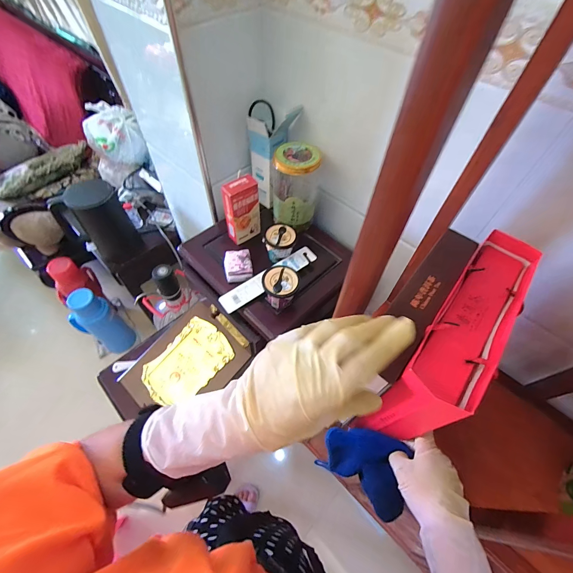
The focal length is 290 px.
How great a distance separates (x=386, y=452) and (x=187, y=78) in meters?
0.668

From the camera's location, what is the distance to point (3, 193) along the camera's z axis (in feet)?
3.664

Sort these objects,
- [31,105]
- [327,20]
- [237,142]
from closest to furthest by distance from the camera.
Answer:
1. [327,20]
2. [237,142]
3. [31,105]

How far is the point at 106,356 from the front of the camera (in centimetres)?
136.8

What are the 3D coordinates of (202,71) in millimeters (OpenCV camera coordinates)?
(-151, -388, 532)

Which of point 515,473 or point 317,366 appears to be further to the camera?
point 515,473

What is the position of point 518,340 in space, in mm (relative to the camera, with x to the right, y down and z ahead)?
(432, 100, 548)

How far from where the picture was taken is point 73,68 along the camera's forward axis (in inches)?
43.13

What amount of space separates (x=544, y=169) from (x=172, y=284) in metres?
0.980

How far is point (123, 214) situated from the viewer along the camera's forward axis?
0.985m

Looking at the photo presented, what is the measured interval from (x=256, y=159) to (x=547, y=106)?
52.8cm

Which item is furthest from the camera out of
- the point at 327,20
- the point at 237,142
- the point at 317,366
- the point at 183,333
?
the point at 183,333

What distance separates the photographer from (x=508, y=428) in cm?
54.0

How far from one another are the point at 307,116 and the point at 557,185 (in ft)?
1.479

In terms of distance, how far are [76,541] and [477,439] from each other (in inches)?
23.72

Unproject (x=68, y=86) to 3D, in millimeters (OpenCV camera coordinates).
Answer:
(-857, -790, 1162)

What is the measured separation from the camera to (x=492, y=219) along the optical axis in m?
0.474

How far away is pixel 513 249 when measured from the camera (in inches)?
15.81

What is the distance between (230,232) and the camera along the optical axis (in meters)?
0.678

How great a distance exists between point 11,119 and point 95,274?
2.689 ft

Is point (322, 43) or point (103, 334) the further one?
point (103, 334)

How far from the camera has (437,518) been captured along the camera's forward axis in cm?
29.9
